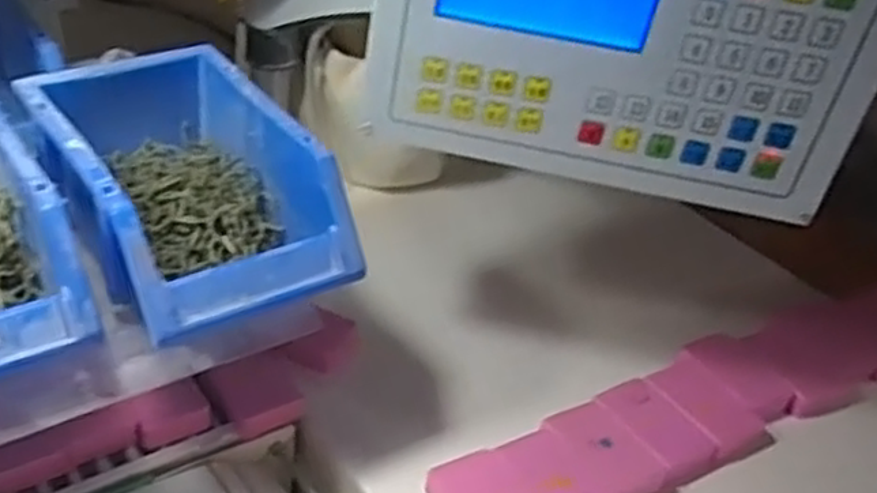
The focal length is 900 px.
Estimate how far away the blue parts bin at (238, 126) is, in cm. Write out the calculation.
Endpoints: (144, 55), (241, 320)
Physical span ≈ 15.2 cm
Span in pixels = √((241 − 144)² + (320 − 55)²) = 282 px
Depth = focal length × physical span / span in pixels = 900 × 15.2 / 282 = 48.5 cm
